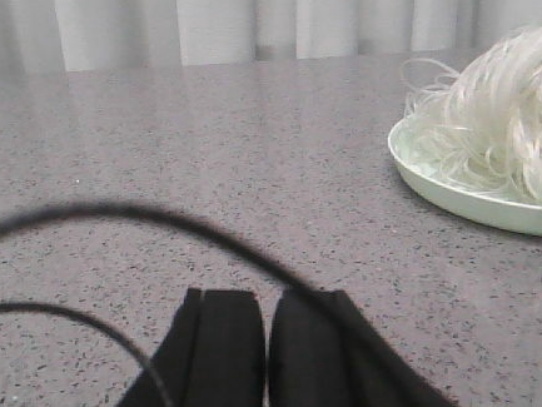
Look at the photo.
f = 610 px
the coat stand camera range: not in frame
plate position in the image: (470, 197)
